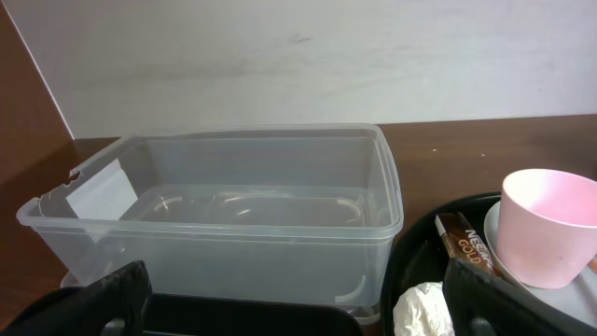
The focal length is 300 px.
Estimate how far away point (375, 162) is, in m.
0.340
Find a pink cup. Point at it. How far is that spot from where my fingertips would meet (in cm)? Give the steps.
Where the fingertips would meet: at (296, 276), depth ≈ 9.5 cm
Pink cup: at (548, 206), depth ≈ 26.8 cm
Ahead = object depth − fingertip depth = 26.8 − 9.5 = 17.3 cm
Right of the fingertips ≈ 22.4 cm
Down from the fingertips ≈ 0.0 cm
Straight-line distance = √(ahead² + right² + down²) = √(17.3² + 22.4² + 0.0²) = 28.3 cm
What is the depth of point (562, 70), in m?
0.546
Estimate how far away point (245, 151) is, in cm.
39.2
